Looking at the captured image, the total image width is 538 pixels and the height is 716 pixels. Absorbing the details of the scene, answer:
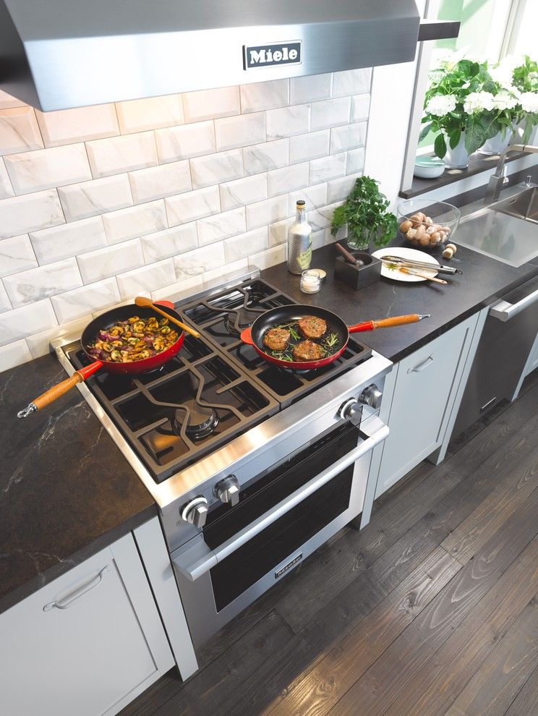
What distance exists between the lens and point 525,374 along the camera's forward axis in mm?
2617

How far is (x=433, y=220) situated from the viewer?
218 cm

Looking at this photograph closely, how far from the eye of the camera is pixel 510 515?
220 cm

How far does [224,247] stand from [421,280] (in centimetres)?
73

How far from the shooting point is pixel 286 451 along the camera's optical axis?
1.36 m

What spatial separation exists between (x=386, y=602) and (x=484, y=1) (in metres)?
2.76

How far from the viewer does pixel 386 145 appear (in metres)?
2.10

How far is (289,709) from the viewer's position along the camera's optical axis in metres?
1.64

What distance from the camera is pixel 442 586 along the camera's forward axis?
1.96 m

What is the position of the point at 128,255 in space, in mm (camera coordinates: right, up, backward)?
(-433, 315, -1576)

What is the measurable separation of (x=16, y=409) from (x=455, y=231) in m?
1.95

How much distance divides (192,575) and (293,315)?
81 cm

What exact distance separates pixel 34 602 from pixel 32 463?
0.31 meters

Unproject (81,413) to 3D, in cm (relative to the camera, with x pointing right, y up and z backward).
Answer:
(-50, -15, -136)

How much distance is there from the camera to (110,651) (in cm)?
135

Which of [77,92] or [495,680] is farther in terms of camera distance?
[495,680]

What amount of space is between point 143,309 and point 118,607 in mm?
836

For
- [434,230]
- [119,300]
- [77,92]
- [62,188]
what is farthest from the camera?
[434,230]

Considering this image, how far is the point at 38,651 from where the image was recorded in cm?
116

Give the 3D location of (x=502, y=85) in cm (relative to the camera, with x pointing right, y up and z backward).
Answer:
(105, 122, -229)

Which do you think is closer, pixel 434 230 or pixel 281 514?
pixel 281 514

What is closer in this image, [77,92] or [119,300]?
[77,92]

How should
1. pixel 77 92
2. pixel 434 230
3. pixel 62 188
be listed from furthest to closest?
pixel 434 230, pixel 62 188, pixel 77 92
